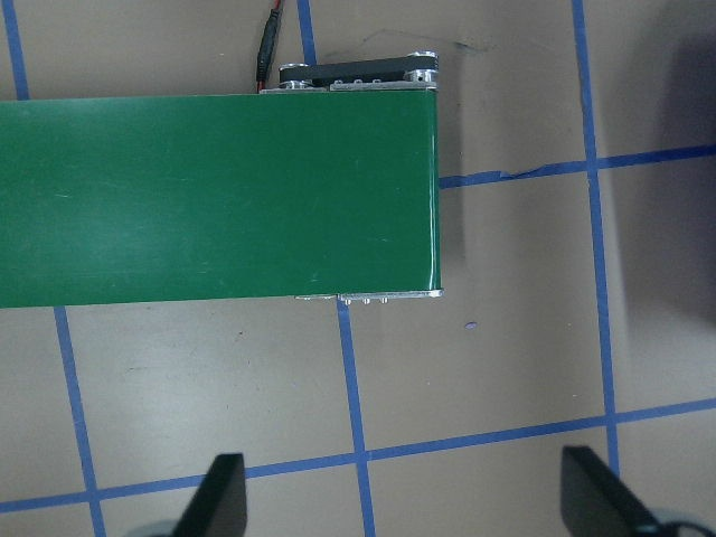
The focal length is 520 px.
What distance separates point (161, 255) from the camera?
14.96 inches

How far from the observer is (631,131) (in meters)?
0.47

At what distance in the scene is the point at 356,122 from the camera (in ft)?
1.25

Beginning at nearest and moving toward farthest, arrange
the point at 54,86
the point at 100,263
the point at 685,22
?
the point at 100,263 → the point at 54,86 → the point at 685,22

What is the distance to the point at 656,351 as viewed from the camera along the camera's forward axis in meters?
0.49

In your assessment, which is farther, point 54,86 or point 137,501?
point 137,501

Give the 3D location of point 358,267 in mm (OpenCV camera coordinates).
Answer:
(-5, 2, 389)

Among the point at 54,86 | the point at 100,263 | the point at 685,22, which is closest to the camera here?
the point at 100,263

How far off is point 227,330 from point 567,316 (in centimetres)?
31.1

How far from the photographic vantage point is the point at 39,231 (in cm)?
37.4

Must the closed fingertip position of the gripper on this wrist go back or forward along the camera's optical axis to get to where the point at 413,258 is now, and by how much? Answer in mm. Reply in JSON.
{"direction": "forward", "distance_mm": 232}

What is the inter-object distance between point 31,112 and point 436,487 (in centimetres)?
45.8

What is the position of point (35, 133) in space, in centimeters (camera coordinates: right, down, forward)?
(-23.7, -9.4, 36.9)

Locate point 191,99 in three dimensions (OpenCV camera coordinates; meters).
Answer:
(-0.125, -0.120, 0.373)

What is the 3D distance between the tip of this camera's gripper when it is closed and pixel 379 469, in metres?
0.35

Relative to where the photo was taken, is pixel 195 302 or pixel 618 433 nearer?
pixel 195 302

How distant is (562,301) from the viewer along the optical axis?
477 mm

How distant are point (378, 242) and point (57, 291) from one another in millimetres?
238

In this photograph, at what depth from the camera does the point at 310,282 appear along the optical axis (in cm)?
38.7

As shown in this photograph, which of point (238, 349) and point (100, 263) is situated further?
point (238, 349)

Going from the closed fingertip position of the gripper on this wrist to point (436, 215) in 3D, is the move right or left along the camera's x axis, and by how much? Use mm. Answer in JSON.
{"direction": "right", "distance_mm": 44}

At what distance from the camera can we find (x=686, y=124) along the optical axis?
468 millimetres

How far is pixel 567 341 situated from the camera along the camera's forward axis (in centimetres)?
48.1

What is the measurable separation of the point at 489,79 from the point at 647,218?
0.19 meters

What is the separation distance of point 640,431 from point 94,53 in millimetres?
599

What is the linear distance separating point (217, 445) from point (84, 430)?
0.12 metres

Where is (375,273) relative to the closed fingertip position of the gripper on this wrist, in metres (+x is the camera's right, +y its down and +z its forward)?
(-0.003, -0.054, 0.231)
